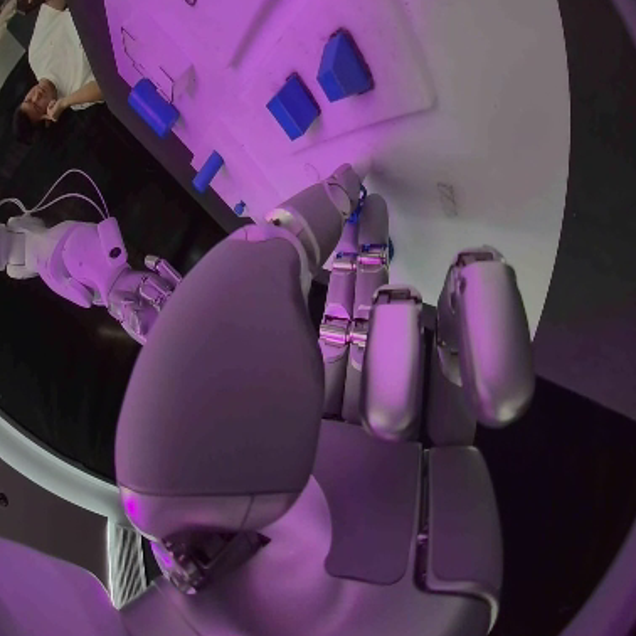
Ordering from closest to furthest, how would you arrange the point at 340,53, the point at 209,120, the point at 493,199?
the point at 340,53
the point at 493,199
the point at 209,120

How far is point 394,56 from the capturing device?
0.06 meters

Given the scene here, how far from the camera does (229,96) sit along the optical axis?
13.3cm

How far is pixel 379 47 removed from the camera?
5.9 cm

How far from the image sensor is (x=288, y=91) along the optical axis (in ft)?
0.28

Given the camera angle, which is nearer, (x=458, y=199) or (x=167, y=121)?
(x=458, y=199)

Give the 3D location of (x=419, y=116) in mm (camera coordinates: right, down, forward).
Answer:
(47, -69, 80)

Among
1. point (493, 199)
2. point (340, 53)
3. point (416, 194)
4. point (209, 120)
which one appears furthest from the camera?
point (209, 120)

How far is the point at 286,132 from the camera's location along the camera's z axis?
0.332 feet

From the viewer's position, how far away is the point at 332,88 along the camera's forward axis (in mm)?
67

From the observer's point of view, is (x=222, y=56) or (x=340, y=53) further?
(x=222, y=56)

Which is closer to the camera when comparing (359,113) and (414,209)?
(359,113)

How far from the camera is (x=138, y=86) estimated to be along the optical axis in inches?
5.70

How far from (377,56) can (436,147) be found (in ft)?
0.14

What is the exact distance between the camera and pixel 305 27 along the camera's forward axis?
63 millimetres

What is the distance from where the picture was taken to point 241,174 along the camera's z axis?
0.21 metres

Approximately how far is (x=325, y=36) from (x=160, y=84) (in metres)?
0.17

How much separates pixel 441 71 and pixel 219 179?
271mm

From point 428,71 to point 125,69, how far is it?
350 mm

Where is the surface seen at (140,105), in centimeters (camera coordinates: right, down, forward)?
(-19.3, -18.2, 15.5)

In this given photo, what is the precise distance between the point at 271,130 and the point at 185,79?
0.308ft

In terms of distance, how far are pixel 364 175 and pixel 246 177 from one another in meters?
0.14

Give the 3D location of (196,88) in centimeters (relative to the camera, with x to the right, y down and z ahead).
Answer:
(-10.6, -16.0, 14.0)
